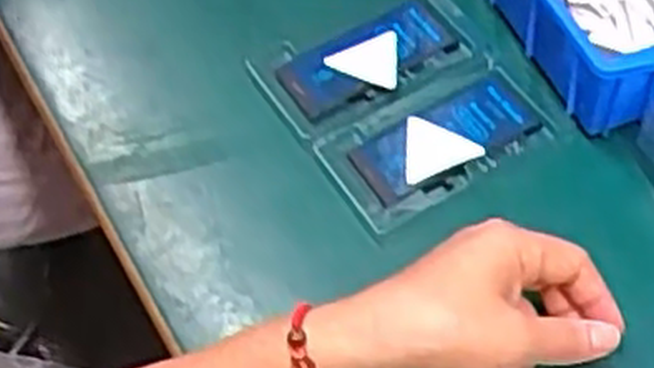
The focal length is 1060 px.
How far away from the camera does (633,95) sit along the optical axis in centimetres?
54.2

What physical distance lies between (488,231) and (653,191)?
0.127 meters

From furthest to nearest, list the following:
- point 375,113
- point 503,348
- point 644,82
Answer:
point 375,113, point 644,82, point 503,348

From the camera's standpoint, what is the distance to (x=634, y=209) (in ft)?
1.777

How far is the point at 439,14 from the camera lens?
633mm

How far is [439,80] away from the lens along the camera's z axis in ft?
1.961

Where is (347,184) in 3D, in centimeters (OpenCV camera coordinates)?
(1.1, 0.0, 56.3)

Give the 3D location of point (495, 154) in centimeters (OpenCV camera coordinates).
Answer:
(9.2, -1.6, 57.4)

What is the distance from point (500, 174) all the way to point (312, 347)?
17.5cm

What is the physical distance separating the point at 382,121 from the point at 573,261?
157 mm

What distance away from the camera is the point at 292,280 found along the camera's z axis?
54.3 centimetres

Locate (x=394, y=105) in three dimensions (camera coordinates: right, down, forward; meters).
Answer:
(0.037, -0.044, 0.588)

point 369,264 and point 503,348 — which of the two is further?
point 369,264

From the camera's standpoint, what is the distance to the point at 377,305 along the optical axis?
1.457ft

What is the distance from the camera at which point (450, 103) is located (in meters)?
0.579

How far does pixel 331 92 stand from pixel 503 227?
0.180 m

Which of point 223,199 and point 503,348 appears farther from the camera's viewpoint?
point 223,199

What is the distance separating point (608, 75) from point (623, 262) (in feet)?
0.312

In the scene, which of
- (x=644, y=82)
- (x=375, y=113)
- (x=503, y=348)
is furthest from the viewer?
(x=375, y=113)

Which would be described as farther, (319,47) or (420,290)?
(319,47)

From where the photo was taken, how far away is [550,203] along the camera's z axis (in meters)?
0.554

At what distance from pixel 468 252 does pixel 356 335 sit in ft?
0.206

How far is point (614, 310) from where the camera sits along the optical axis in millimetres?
484
